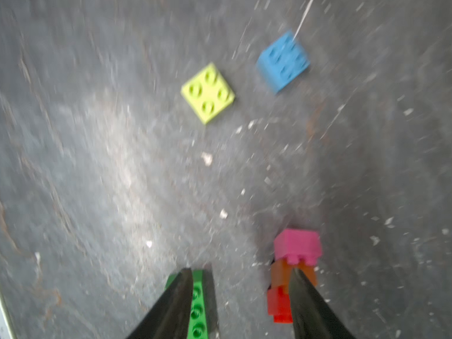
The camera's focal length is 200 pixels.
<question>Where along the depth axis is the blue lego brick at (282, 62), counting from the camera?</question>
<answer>It's about 16.7cm away.</answer>
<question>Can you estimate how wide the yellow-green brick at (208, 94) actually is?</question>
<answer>About 3.4cm, judging by the image.</answer>
